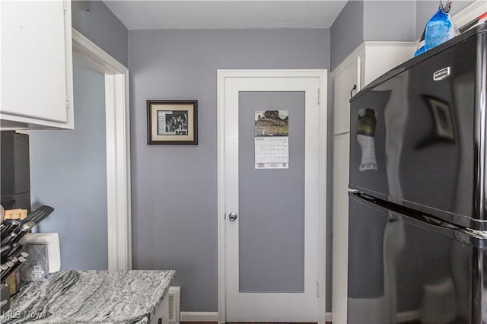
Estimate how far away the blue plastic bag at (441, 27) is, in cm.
87.0
